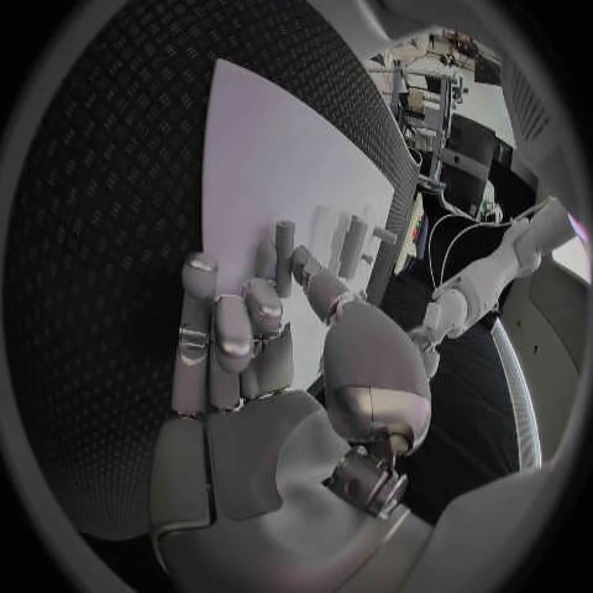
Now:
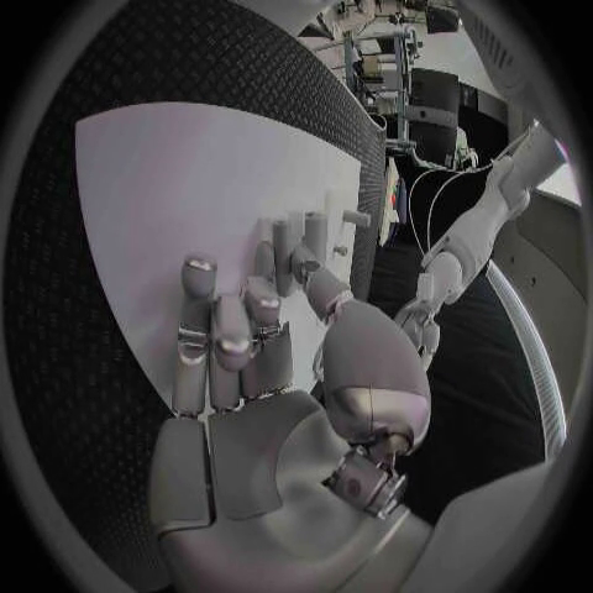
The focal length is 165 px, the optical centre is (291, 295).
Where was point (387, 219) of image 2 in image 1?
[405, 250]
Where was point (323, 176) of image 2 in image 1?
[365, 189]
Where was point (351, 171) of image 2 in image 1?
[385, 193]
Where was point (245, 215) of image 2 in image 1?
[310, 197]
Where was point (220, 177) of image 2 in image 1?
[301, 160]
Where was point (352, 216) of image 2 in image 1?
[381, 233]
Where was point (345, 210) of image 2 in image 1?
[375, 225]
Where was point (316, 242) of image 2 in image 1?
[356, 240]
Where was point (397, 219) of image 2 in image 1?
[414, 253]
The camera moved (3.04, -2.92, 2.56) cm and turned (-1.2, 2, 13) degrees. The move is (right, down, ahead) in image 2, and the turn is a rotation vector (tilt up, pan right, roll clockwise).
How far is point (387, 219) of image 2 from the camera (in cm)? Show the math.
Same point in image 1: (405, 250)
Lens distortion: too large to triangulate
Estimated depth ≈ 121.1 cm
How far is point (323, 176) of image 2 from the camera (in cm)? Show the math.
Same point in image 1: (365, 189)
Lens distortion: too large to triangulate
Estimated depth ≈ 18.7 cm
